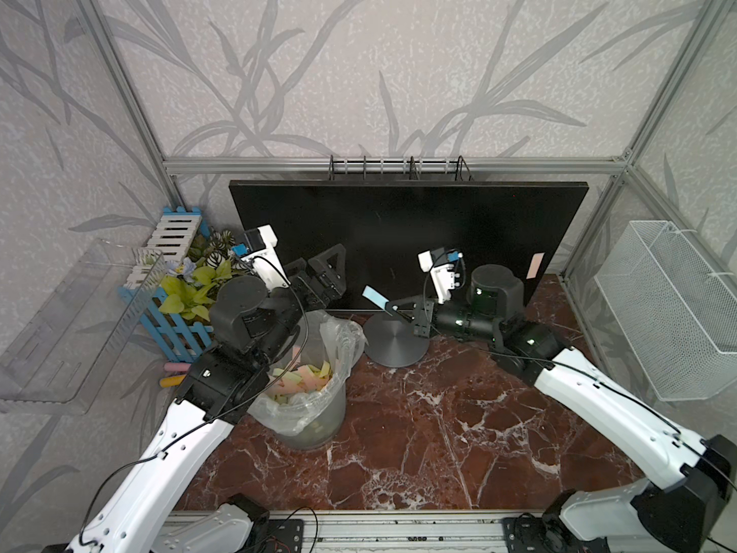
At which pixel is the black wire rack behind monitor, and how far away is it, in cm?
(337, 166), 95.8 cm
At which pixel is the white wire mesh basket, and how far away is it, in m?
(693, 337), 0.645 m
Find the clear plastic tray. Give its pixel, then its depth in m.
(65, 356), 0.693 m
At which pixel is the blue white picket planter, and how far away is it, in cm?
(172, 237), 95.7 cm
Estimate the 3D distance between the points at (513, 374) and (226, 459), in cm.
68.4
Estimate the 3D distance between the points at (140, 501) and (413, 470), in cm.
58.7
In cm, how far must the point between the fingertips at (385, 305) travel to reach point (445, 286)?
11.3
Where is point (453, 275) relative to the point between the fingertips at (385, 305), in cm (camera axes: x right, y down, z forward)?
11.2, -4.9, -4.6
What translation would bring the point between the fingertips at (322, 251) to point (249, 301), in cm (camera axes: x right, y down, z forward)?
-5.8, 8.2, -18.1
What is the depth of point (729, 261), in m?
0.72
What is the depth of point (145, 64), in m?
0.80
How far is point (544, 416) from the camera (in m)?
0.93
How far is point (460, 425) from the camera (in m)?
0.91
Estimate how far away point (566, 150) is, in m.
0.96
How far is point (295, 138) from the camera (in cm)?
92.8
